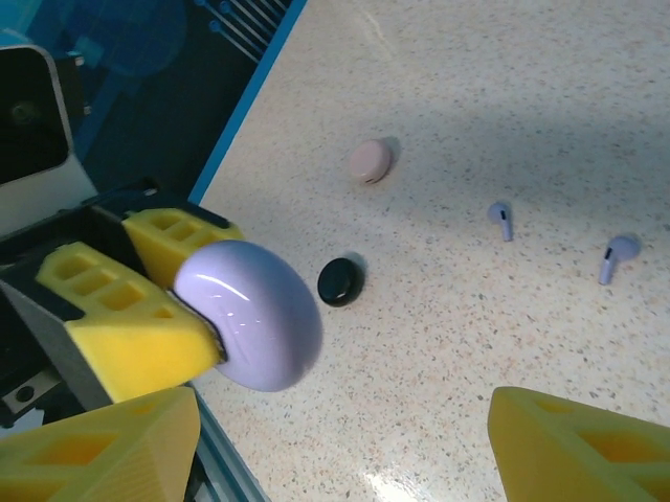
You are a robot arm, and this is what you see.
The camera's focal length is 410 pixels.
Question: Report the point-to-point distance between the lavender earbud seen at (x=503, y=220) and the pink case seen at (x=370, y=160). (Unit: cm)
Answer: about 16.1 centimetres

Question: Check whether the width of the black case seen at (x=340, y=281) is under 6.2 centimetres.
Answer: yes

Question: Depth reading at the pink case seen at (x=370, y=160) in cm?
Answer: about 42.5 centimetres

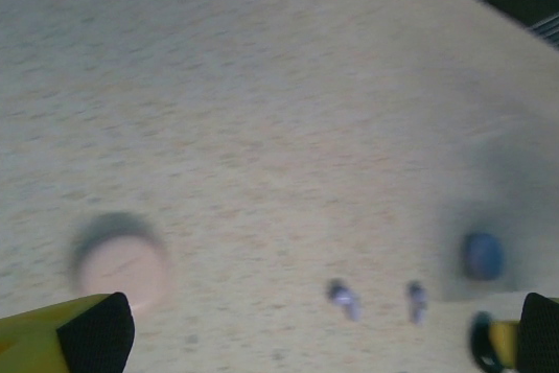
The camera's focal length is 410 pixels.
Question: Report the point-to-point distance between the closed blue-lavender case seen at (x=484, y=255) and the closed pink case seen at (x=123, y=266). (Unit: cm)
Answer: about 33.7 centimetres

Question: Check whether the width of the closed blue-lavender case seen at (x=484, y=255) is under 7 centimetres.
Answer: yes

Question: Depth reading at the closed pink case seen at (x=123, y=266) in cm?
Answer: about 22.7 centimetres

